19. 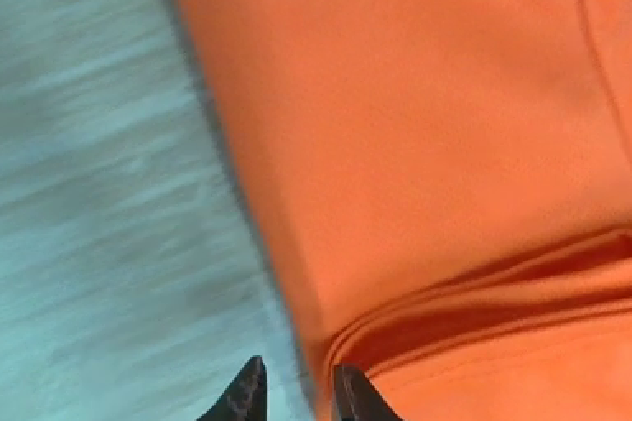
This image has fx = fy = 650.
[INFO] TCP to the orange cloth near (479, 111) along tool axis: 6.0cm
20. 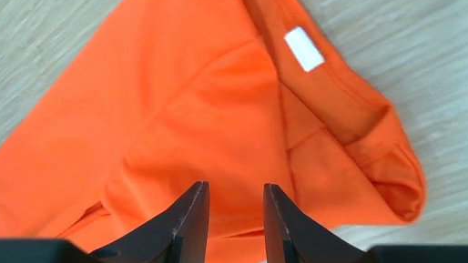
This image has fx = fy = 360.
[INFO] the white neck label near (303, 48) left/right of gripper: right
